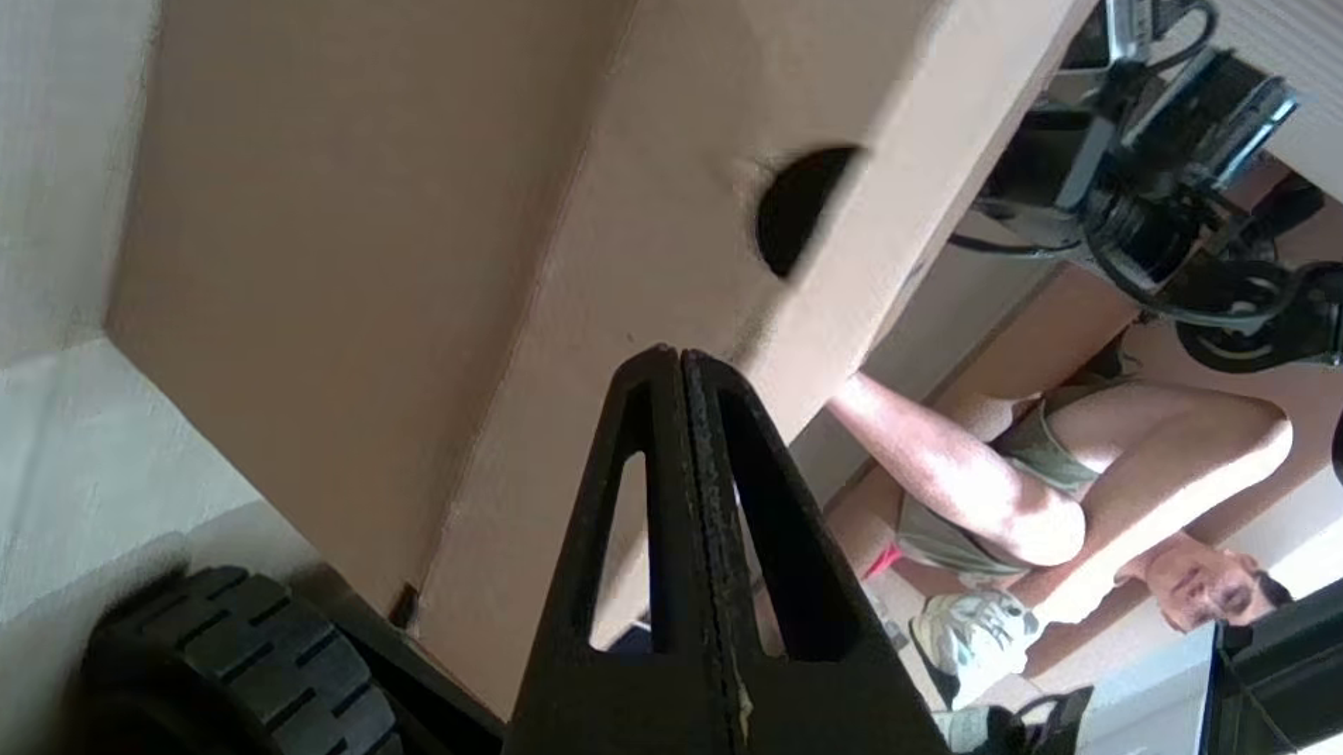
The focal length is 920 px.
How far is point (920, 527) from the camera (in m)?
1.33
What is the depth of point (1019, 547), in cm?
115.4
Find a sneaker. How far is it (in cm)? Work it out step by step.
Location: (975, 627)
Edge pixels: (926, 665), (1025, 605)
Span in the image = sqrt((1025 - 926)**2 + (665 - 605)**2) = 116 px
Actual span ~ 14.6 cm
Distance from the camera = focal length * actual span / span in the image = 920 * 14.6 / 116 = 115.8 cm
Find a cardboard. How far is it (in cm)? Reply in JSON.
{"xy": [488, 99], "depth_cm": 17.5}
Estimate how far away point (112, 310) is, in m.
0.26
